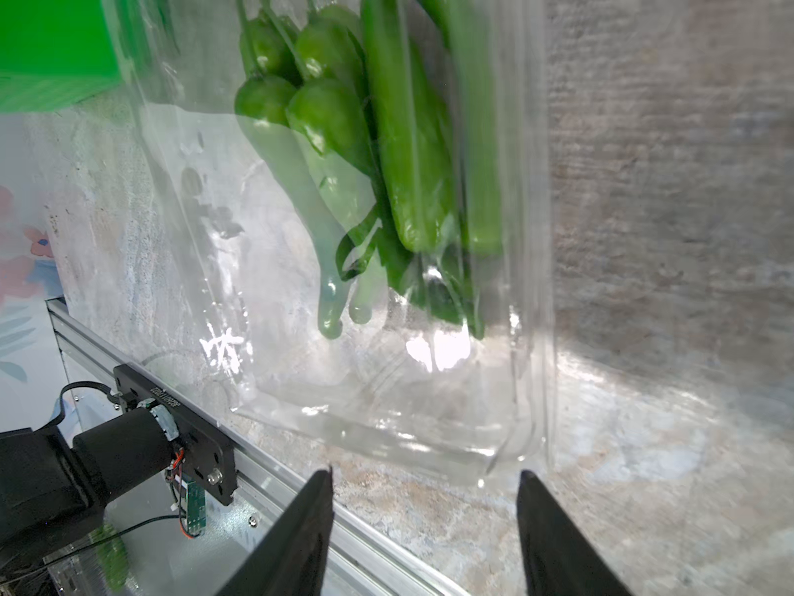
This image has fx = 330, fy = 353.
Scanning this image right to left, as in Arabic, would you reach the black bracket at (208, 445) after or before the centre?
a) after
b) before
a)
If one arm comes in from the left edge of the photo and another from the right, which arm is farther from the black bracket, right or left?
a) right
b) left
a)
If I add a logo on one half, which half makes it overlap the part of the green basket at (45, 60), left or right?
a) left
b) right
a)
